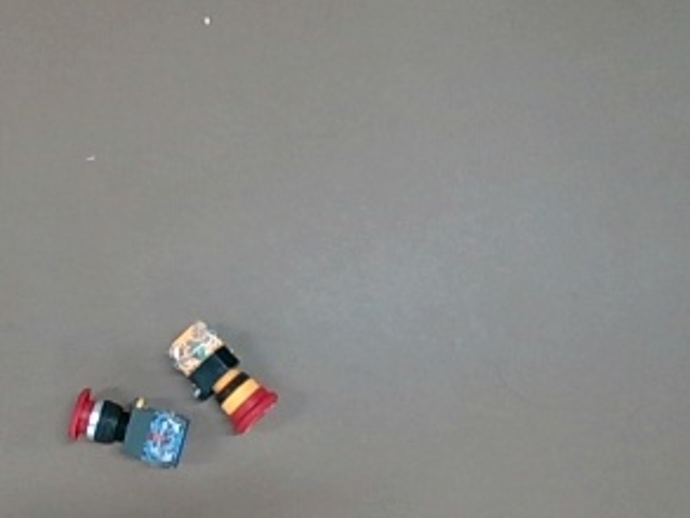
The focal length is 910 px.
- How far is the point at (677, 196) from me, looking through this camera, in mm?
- 671 mm
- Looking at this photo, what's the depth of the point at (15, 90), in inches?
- 25.2 in
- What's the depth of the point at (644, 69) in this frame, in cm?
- 68.0 cm
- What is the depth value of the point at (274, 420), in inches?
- 24.8 in
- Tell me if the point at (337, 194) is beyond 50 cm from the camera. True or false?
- true
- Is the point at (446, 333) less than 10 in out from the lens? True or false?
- false
